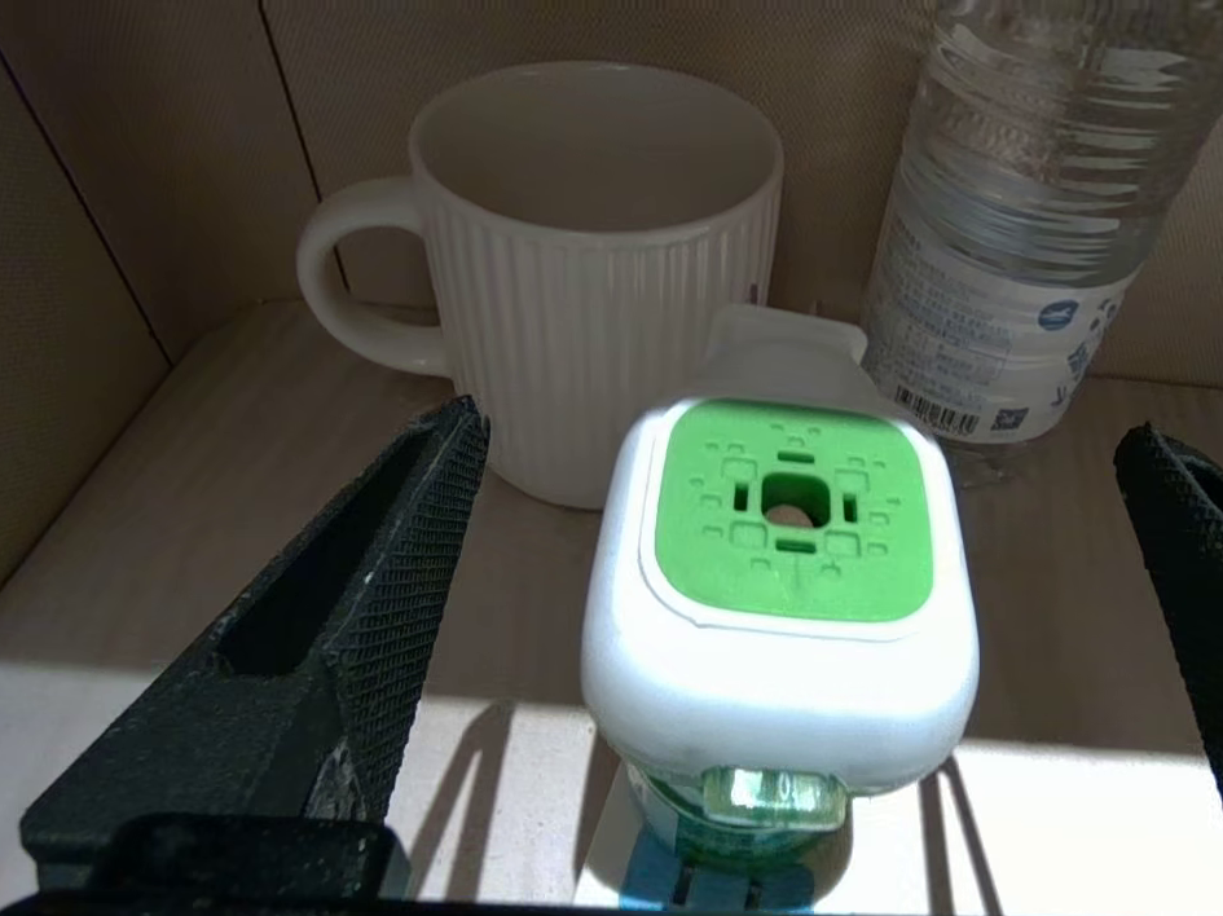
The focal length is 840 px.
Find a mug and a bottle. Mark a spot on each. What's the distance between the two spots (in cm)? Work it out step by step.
Mug: pixel (589, 259), depth ≈ 19.2 cm
Bottle: pixel (1042, 208), depth ≈ 19.4 cm
Difference in the image plane ≈ 10.6 cm
Depth difference = 19.4 − 19.2 = 0.2 cm
Total distance = √(difference in the image plane² + depth difference²) = √(10.6² + 0.2²) = 10.6 cm
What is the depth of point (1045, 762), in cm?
21.4
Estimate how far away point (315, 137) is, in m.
0.251
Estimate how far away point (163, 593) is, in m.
0.233
